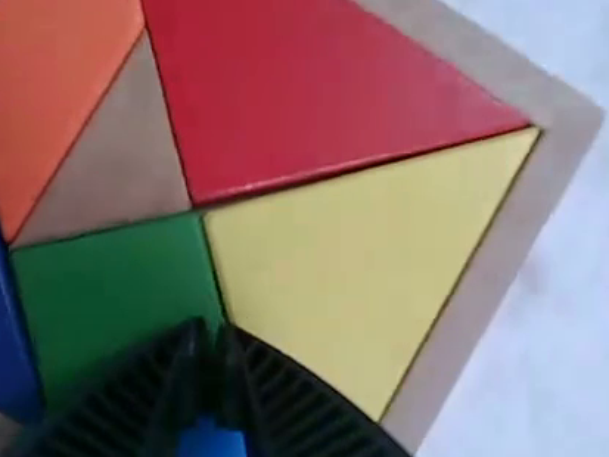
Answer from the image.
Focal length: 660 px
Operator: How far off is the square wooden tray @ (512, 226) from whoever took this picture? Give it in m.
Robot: Around 0.136 metres.
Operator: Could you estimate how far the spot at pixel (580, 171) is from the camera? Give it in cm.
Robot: Estimated at 14.8 centimetres.
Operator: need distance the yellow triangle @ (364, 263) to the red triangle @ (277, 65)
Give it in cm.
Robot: 4.2 centimetres or so.
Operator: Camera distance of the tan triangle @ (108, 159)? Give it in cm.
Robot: That's 12.5 centimetres.
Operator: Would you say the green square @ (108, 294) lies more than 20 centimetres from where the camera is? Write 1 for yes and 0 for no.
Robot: 0
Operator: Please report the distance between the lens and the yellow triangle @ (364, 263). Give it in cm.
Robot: Approximately 13.2 centimetres.
